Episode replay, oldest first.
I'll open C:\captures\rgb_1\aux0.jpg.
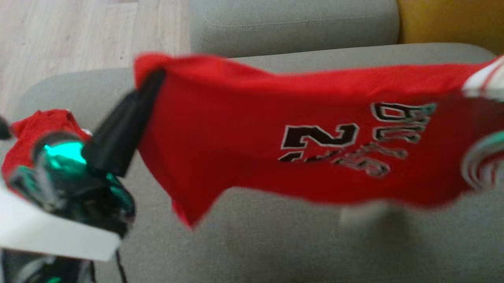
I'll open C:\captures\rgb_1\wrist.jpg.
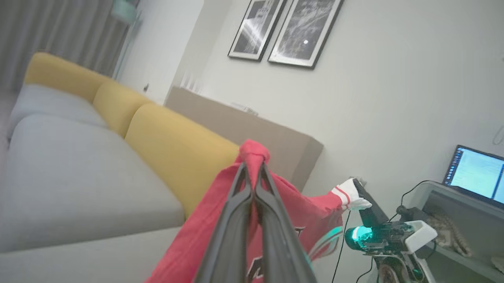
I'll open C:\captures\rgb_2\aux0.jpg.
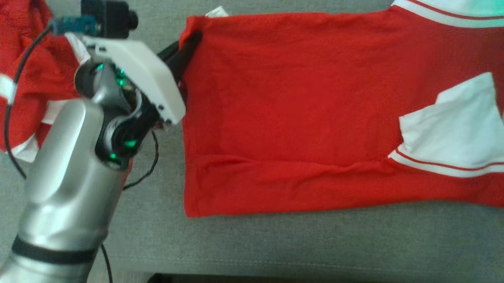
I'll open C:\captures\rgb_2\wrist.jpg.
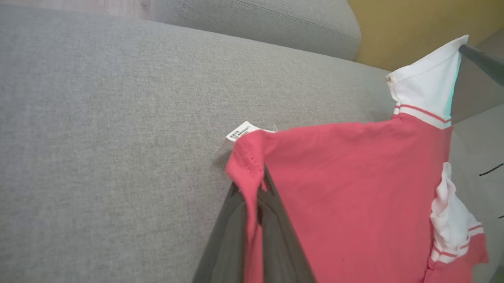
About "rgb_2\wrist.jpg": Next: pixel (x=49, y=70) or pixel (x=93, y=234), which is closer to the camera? Pixel (x=93, y=234)
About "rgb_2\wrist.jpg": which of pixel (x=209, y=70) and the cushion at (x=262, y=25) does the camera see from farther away The cushion at (x=262, y=25)
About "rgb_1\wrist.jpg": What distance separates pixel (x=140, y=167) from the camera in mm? 1067mm
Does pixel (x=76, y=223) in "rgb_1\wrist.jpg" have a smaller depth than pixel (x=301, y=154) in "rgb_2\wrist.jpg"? Nope
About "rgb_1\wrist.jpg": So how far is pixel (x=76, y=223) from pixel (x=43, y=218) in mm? 82mm
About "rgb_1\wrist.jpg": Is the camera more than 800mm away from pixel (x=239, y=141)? Yep
